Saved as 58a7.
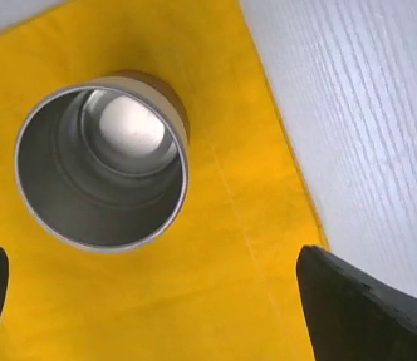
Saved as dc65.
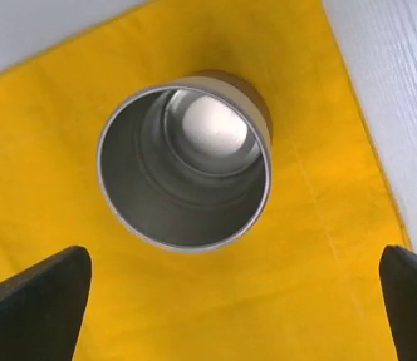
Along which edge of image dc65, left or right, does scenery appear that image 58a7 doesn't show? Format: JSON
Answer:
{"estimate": "left"}
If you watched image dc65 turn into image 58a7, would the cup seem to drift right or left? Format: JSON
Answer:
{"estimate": "left"}
